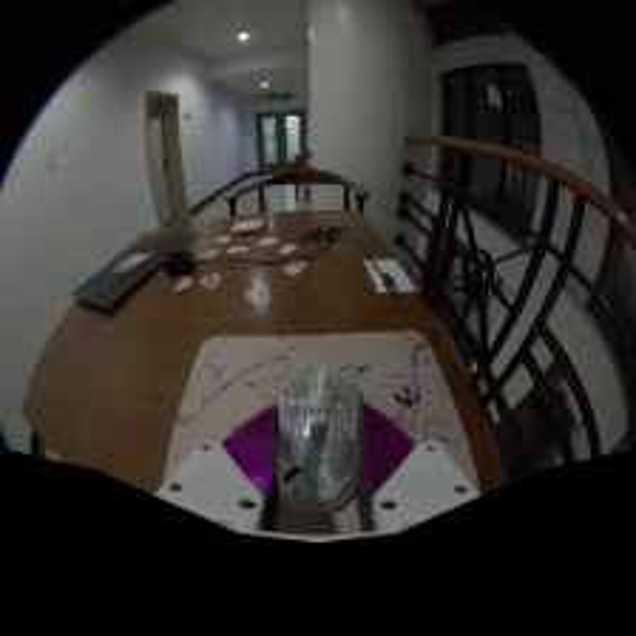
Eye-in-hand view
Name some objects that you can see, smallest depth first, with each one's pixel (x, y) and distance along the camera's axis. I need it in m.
- beige mouse pad: [398, 373], 0.240 m
- small paper sticker: [259, 293], 0.350 m
- black cable: [387, 279], 0.368 m
- small paper sticker: [185, 282], 0.382 m
- small paper sticker: [211, 279], 0.386 m
- black power adapter: [177, 265], 0.392 m
- black laptop: [120, 276], 0.394 m
- small paper sticker: [296, 268], 0.406 m
- white paper sheet: [387, 265], 0.416 m
- black cable: [325, 234], 0.515 m
- wooden chair: [302, 171], 1.173 m

